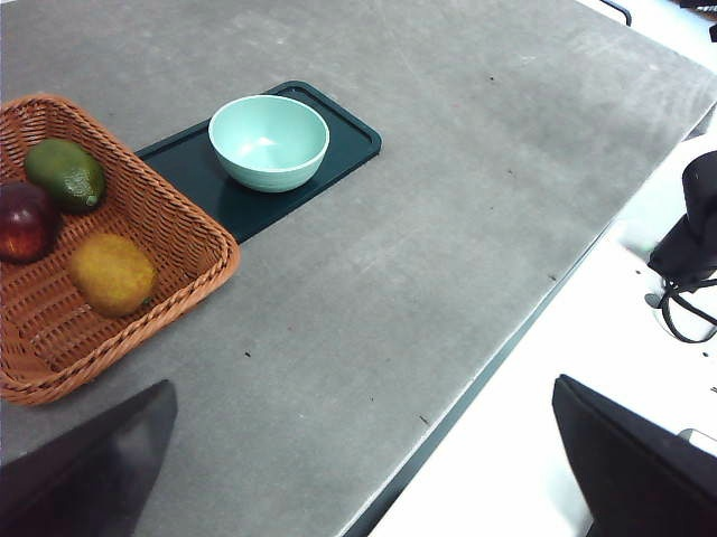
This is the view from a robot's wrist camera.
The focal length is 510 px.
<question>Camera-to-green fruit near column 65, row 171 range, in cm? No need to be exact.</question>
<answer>45</answer>
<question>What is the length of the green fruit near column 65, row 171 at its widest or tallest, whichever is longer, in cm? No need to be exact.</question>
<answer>8</answer>
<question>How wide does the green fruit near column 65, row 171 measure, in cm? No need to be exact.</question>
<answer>5</answer>
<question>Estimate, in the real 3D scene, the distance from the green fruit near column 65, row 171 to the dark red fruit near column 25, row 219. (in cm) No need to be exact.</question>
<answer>6</answer>
